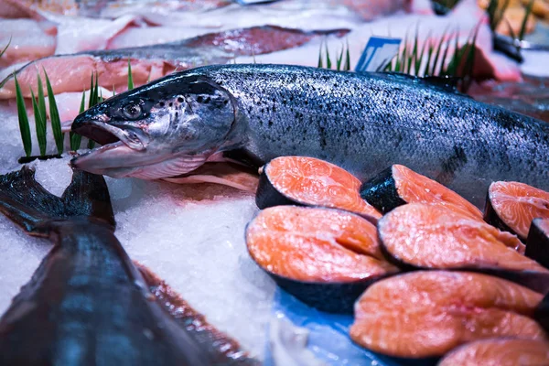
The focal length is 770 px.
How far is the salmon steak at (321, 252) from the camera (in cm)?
56.4
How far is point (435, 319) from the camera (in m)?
0.521
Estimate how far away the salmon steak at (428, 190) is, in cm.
65.2
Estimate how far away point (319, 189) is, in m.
0.648
